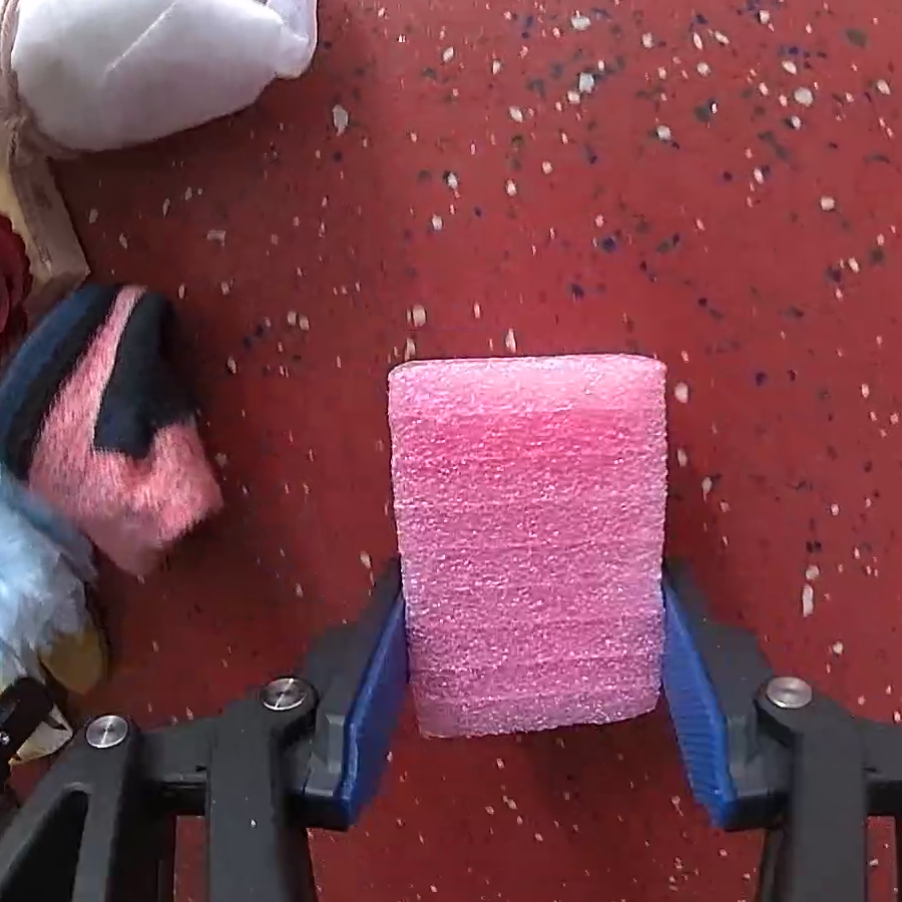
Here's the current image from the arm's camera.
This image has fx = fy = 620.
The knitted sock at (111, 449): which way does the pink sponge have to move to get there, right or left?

Left.

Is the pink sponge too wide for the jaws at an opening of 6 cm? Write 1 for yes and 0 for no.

0

